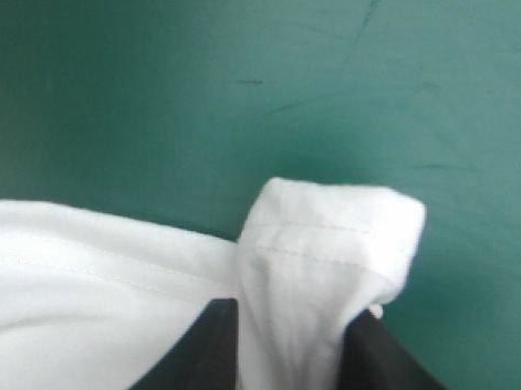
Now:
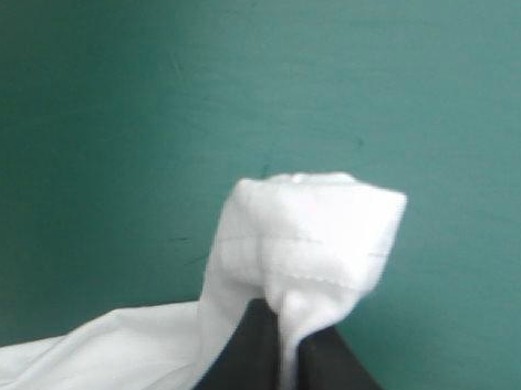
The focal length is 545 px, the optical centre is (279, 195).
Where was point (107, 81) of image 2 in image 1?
out of view
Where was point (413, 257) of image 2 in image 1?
out of view
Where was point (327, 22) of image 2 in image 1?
out of view
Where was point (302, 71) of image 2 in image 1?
out of view
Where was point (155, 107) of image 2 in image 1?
out of view
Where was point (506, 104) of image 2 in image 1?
out of view
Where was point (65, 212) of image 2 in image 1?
[99, 32]
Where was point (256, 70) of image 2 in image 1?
out of view
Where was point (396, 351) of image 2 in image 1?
out of view
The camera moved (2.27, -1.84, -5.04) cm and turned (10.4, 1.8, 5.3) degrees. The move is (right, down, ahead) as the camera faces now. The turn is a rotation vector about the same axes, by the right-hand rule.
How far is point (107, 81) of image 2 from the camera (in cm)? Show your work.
In image 1: out of view, so can't triangulate
Estimated depth: about 21.1 cm
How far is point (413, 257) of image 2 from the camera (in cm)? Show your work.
In image 1: out of view, so can't triangulate
Estimated depth: about 19.8 cm
